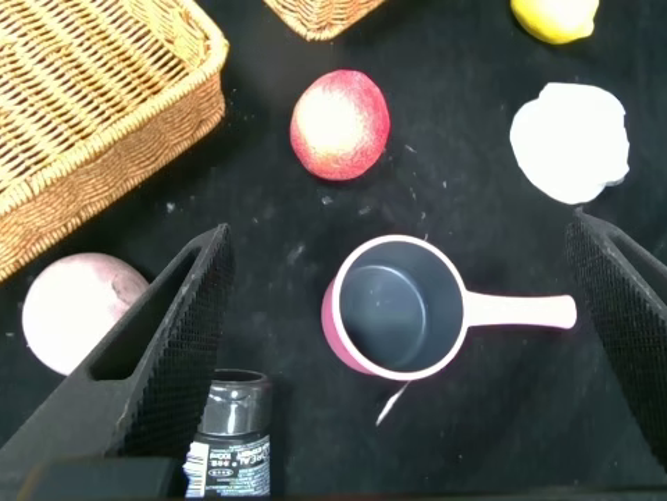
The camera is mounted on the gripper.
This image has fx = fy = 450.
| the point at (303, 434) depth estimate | 28.8 centimeters. |
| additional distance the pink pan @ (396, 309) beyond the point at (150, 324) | 23.2 centimeters. |
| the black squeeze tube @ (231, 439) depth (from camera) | 23.9 centimeters. |
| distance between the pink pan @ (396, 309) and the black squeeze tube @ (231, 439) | 14.1 centimeters. |
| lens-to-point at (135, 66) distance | 32.5 centimeters. |
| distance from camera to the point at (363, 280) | 32.1 centimeters. |
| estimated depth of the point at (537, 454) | 31.5 centimeters. |
